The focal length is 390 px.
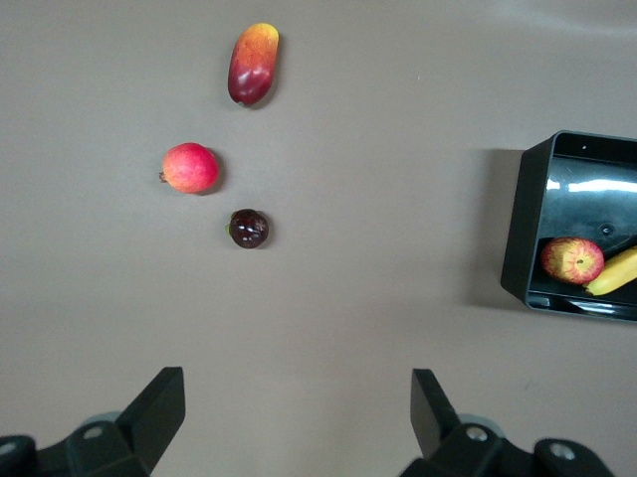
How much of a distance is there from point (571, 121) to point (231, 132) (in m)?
0.534

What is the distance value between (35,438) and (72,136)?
52.4cm

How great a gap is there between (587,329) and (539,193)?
0.270 metres

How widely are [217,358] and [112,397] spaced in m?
0.198

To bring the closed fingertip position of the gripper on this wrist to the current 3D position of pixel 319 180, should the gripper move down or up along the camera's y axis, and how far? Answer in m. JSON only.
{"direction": "up", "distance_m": 0.162}

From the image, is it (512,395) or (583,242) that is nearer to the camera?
(583,242)

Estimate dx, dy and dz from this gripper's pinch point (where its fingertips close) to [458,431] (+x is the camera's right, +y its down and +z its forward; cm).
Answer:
(4.8, -1.0, -5.8)

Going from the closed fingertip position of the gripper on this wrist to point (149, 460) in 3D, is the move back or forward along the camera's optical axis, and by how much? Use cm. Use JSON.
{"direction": "back", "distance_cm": 4.5}

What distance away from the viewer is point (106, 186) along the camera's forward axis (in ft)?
2.054

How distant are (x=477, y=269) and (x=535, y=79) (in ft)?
1.011

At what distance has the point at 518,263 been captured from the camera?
557 millimetres

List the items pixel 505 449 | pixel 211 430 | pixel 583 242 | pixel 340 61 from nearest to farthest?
pixel 505 449, pixel 583 242, pixel 340 61, pixel 211 430

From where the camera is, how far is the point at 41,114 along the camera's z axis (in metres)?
0.620

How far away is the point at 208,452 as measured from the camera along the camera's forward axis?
2.163ft

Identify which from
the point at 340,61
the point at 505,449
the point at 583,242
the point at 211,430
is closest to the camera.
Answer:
the point at 505,449

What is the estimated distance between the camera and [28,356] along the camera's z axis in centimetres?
65.4

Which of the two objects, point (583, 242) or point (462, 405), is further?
point (462, 405)

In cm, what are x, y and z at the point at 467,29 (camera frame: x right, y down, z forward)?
(22.4, -32.9, 58.9)

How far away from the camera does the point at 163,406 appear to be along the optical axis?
13.1 cm

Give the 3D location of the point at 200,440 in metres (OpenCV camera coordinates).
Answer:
(-0.208, 0.341, 0.658)

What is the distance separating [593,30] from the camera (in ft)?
1.913

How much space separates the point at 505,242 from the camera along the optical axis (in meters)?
0.614

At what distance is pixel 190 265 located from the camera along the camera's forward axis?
63.2 cm

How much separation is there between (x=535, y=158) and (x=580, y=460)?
541mm

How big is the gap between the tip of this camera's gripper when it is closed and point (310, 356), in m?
0.491

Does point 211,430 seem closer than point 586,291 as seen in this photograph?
No

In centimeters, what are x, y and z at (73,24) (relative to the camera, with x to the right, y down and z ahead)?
(-39.4, -34.7, 60.7)
